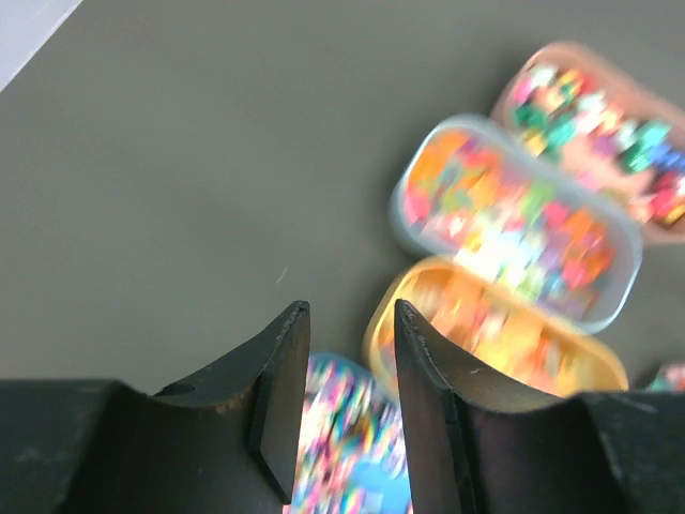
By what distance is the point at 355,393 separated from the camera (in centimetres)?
28.2

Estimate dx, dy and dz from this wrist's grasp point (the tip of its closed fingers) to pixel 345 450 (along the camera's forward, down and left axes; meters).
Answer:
(0.129, 0.110, 0.003)

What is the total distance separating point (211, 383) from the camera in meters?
0.077

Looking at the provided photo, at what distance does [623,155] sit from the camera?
0.361 meters

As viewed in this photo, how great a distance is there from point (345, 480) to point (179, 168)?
25.1 cm

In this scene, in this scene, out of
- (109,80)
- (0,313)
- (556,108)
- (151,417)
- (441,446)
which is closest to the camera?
(151,417)

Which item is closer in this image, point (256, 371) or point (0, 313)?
point (256, 371)

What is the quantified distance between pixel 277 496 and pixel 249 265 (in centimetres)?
23.5

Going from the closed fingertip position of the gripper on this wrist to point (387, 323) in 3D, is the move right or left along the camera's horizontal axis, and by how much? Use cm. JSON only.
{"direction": "right", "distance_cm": 2.7}

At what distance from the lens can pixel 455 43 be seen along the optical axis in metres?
0.361

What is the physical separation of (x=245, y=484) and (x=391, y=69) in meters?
0.346

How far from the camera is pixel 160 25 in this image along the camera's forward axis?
12.74 inches

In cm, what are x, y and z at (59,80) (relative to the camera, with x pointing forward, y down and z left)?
(30.7, -13.1, 21.4)

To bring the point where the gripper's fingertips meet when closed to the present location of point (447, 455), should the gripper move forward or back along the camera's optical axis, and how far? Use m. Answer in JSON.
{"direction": "back", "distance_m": 0.088}

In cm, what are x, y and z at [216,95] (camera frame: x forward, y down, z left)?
(32.3, -12.6, 10.2)

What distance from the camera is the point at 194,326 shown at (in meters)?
0.300

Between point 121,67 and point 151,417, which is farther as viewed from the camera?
point 121,67

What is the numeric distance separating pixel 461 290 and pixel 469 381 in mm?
237

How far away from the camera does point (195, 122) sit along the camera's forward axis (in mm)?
318

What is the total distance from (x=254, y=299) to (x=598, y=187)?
0.296m

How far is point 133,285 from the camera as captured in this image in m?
0.297

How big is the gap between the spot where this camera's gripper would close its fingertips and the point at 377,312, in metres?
0.154

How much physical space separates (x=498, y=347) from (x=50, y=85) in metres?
0.386

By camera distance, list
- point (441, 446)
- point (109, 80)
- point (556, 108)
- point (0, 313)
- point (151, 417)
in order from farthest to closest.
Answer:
point (556, 108)
point (109, 80)
point (0, 313)
point (441, 446)
point (151, 417)

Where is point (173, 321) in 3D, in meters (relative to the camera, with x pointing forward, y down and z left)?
(0.298, 0.046, 0.125)

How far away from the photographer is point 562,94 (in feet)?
1.111

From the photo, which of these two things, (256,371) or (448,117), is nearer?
(256,371)
